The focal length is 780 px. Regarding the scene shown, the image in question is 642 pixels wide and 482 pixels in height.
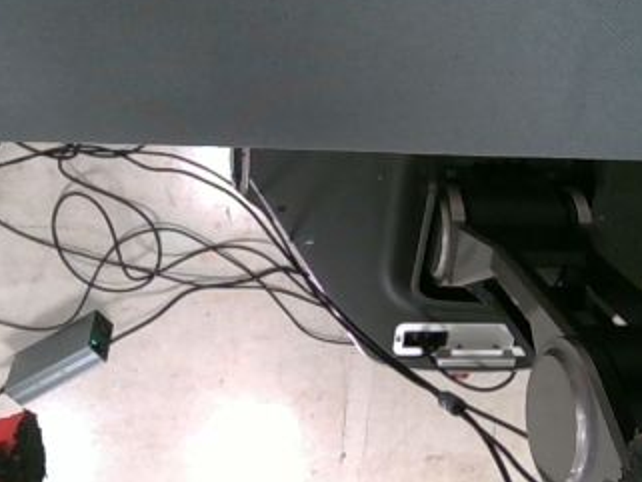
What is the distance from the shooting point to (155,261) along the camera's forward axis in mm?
1360

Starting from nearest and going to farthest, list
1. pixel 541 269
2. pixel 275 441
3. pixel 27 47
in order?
pixel 27 47
pixel 541 269
pixel 275 441

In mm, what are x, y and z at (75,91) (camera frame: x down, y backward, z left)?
(-42, -216, 69)

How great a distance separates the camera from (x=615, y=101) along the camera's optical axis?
23.6cm

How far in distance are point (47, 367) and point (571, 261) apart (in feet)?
3.066

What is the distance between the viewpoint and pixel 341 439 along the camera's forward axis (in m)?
1.680

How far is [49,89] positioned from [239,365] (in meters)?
1.349

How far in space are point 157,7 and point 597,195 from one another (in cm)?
81.9

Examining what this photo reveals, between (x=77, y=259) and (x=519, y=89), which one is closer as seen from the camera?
(x=519, y=89)

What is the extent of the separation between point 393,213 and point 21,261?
73.0cm

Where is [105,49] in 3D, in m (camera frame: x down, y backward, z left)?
(-0.052, -0.210, 0.059)

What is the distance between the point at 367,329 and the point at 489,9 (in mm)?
838

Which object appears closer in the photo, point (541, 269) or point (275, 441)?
point (541, 269)

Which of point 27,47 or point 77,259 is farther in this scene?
point 77,259

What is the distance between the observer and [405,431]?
5.522 feet

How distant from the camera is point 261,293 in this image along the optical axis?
1.428 meters

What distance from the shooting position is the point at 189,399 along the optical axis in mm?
1572

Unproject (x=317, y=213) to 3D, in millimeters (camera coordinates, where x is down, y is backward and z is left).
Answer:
(-33, -937, 6)

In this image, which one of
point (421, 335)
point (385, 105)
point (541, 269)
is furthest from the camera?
point (421, 335)

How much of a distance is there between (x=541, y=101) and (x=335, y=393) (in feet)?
4.611

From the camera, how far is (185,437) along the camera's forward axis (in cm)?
163.8

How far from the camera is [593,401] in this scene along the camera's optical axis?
533 mm

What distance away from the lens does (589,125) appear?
0.240 m
